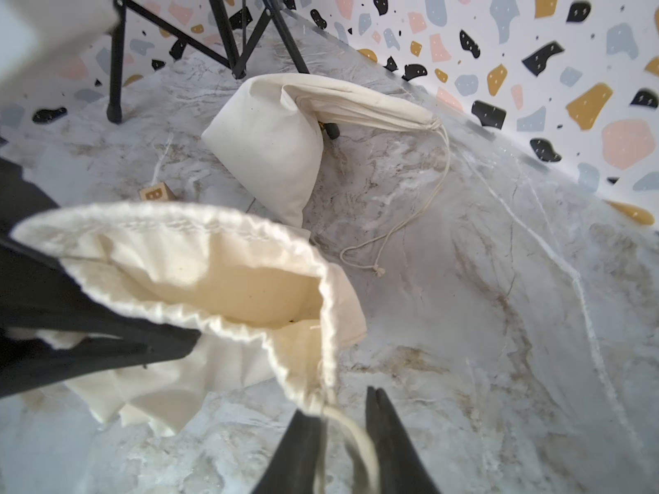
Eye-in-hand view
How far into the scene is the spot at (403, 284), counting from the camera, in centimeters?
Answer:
31.6 cm
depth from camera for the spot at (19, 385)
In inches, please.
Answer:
4.0 in
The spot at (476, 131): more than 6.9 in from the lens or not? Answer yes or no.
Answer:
yes
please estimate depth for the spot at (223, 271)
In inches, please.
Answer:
3.8 in
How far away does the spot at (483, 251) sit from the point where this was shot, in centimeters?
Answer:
32.8 cm
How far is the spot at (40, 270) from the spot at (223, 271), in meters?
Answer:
0.047 m
